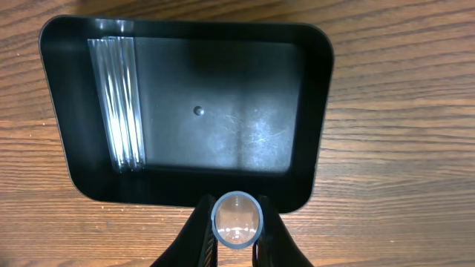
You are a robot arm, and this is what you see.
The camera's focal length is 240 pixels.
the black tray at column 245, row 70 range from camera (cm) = 19
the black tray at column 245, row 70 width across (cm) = 13
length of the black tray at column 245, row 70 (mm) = 184
